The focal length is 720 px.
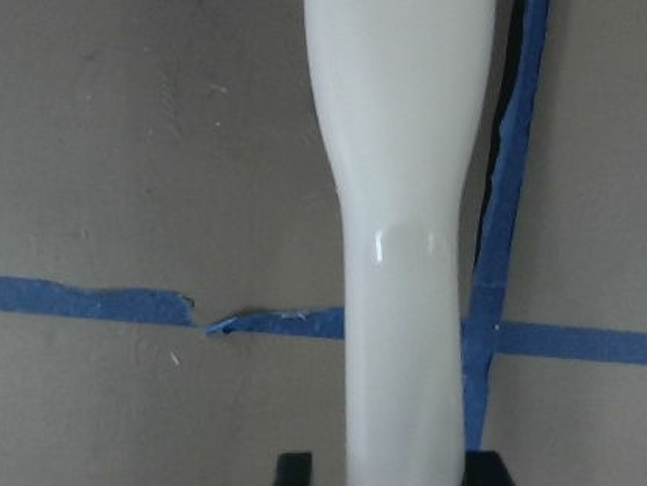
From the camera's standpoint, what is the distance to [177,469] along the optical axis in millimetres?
215

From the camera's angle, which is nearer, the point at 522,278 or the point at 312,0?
the point at 312,0

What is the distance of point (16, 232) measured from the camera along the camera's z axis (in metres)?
0.20

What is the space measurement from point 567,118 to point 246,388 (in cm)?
11.7

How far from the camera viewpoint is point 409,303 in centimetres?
14.1

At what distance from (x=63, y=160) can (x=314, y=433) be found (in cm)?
10.4

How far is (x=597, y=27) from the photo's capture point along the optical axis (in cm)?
18.9

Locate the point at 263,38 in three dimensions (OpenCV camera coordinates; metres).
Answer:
(-0.015, -0.053, 0.188)

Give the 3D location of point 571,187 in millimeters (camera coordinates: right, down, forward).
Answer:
(69, -15, 199)

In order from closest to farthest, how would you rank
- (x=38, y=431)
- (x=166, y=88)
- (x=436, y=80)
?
1. (x=436, y=80)
2. (x=166, y=88)
3. (x=38, y=431)

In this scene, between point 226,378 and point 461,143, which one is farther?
point 226,378

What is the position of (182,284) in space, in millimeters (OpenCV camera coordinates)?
(-39, 12, 202)

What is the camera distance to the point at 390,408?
0.14 meters

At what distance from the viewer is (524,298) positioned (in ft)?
0.67

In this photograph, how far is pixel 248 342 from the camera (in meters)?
0.21

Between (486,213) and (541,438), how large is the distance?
7.1 cm

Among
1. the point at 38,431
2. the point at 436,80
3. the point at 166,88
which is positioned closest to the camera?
the point at 436,80

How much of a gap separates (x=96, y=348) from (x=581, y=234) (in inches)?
5.52

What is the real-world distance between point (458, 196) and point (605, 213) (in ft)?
0.24

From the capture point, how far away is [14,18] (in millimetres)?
185

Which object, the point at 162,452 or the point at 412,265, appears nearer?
the point at 412,265

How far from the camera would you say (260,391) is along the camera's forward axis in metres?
0.21

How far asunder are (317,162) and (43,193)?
74mm
